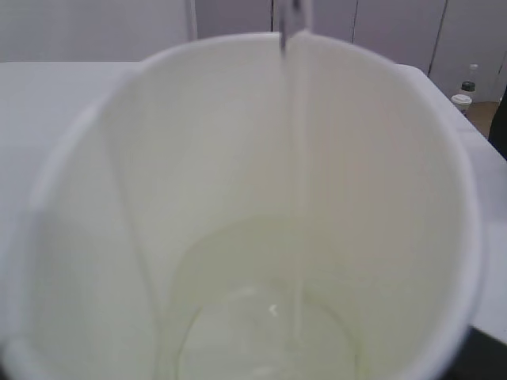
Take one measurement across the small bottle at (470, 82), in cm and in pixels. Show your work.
Real size ≈ 16.2 cm
Opposite edges: (466, 94), (477, 64)
Apparent size = √((477 − 466)² + (94 − 64)²) = 32 px
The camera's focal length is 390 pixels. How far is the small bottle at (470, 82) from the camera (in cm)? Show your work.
Depth = focal length × real size / apparent size = 390 × 16.2 / 32 = 197.4 cm
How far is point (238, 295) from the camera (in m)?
0.152
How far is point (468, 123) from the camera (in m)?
0.410
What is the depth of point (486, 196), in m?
0.305
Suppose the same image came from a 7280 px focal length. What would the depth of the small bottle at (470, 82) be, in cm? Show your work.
Depth = focal length × real size / apparent size = 7280 × 16.2 / 32 = 3685.5 cm
